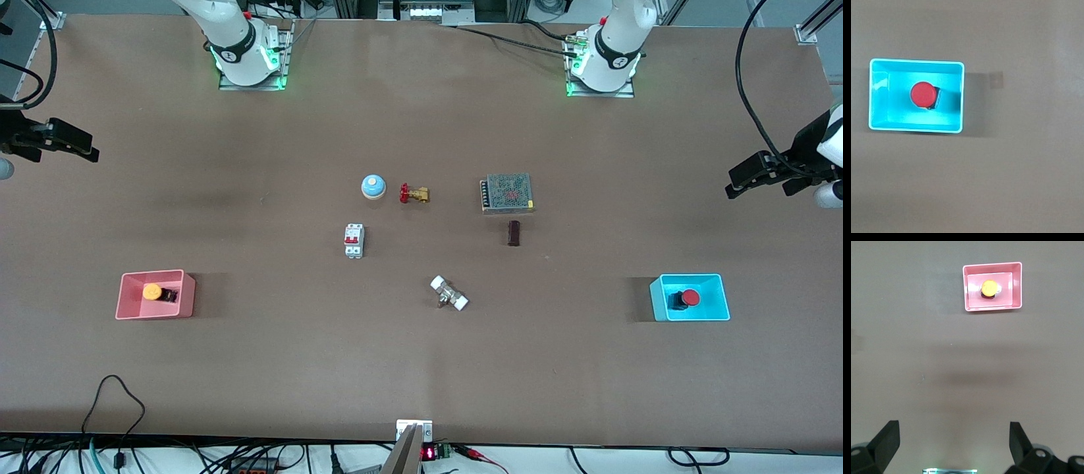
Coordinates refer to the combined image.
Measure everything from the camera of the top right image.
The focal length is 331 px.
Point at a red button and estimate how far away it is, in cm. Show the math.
Pixel: (923, 95)
Edges: (911, 88), (936, 101)
Span in pixels = √((936 - 911)² + (101 - 88)²) = 28 px
Real span ≈ 4.1 cm
Distance from the camera = focal length · real span / span in pixels = 331 · 4.1 / 28 = 48.5 cm
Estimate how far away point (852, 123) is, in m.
0.570
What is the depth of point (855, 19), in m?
0.557
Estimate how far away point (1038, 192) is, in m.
0.582
